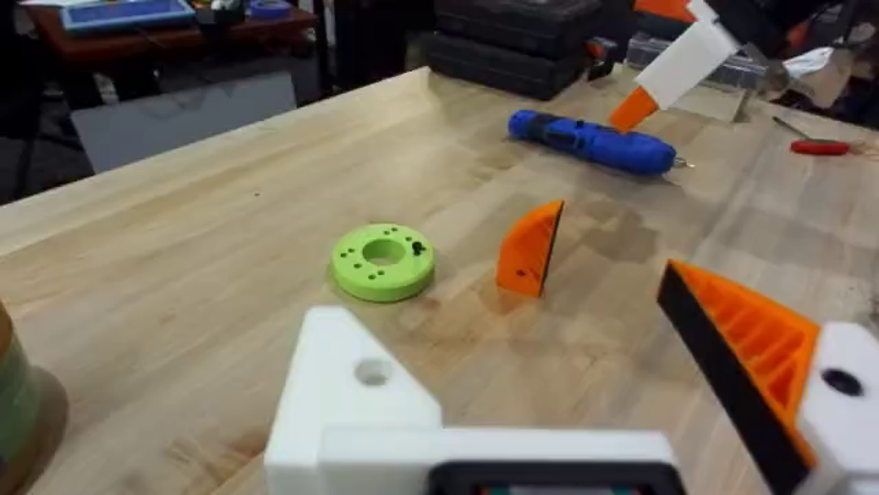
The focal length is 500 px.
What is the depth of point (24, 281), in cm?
41.2
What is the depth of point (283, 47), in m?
1.57
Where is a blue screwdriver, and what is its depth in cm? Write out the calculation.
Location: (591, 138)
Opposite edges: (507, 125), (675, 162)
Apparent span = sqrt((675 - 507)^2 + (162 - 125)^2) = 172 px
Physical span: about 20.8 cm
Distance from the camera = focal length * physical span / apparent span = 500 * 20.8 / 172 = 60.5 cm
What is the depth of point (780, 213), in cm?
55.4
